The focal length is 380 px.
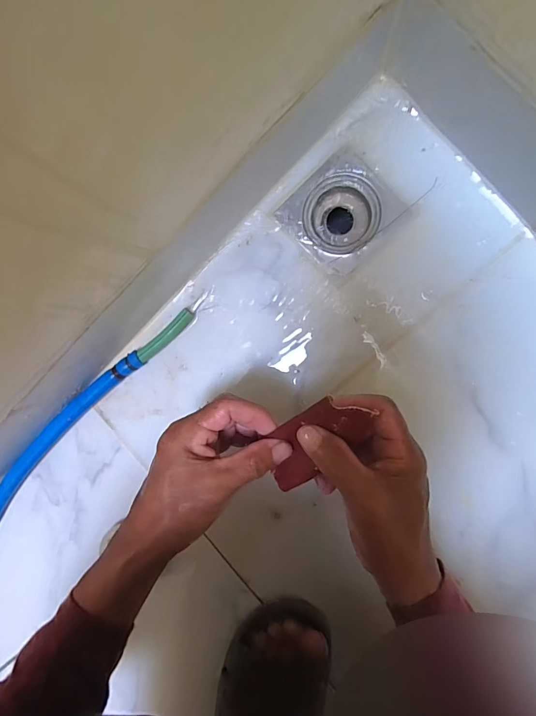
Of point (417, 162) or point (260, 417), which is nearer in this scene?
point (260, 417)

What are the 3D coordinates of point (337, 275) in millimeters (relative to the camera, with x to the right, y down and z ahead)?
(70, -83, 380)

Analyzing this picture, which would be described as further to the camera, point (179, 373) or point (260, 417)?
point (179, 373)

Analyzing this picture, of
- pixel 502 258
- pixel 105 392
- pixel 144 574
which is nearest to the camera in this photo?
pixel 144 574

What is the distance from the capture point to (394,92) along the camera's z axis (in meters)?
0.35

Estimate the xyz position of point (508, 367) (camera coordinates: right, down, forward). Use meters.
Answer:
(0.228, 0.009, 0.358)

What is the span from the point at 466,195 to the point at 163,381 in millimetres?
356

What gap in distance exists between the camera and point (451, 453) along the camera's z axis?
38.2 centimetres

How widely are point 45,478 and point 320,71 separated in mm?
479

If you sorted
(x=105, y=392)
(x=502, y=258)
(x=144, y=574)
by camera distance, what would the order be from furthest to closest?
1. (x=105, y=392)
2. (x=502, y=258)
3. (x=144, y=574)

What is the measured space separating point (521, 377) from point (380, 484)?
0.20 metres

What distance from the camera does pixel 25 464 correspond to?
1.397ft

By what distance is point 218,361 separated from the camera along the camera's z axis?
0.40 metres

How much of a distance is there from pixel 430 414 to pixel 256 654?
1.005 feet

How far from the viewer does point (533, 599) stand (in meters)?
0.37

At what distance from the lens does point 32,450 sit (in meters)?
0.43

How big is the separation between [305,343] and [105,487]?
278 mm

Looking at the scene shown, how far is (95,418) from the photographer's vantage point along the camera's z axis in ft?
1.39

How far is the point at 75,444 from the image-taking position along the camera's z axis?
0.43 metres

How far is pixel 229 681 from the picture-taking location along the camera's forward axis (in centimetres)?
39.4

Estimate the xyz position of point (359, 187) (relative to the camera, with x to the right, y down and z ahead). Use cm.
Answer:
(9.0, -16.8, 37.4)

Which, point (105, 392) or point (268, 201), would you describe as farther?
point (105, 392)

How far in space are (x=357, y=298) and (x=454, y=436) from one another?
0.17 meters
